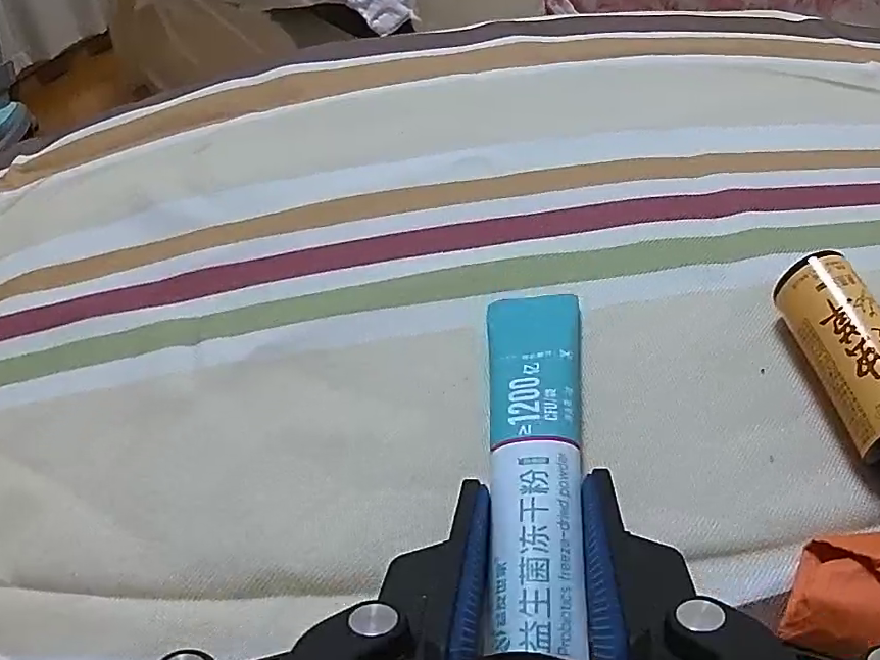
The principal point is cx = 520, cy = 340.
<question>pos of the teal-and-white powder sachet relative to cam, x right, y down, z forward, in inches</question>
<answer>(0.0, 0.7, 4.9)</answer>
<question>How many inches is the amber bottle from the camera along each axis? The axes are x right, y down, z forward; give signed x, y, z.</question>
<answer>(2.9, 0.3, 5.1)</answer>
